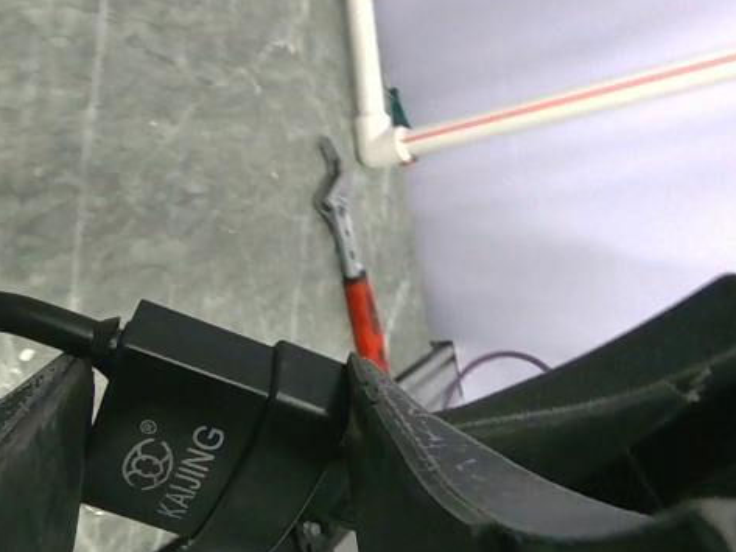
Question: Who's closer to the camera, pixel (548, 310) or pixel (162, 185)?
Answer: pixel (162, 185)

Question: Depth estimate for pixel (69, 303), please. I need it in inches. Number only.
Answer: 13.3

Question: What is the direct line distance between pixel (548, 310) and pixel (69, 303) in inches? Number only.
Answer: 22.2

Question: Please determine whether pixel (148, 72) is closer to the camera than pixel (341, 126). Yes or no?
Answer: yes

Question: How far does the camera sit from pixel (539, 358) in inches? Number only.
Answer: 31.2

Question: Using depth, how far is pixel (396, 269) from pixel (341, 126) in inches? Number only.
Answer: 6.5

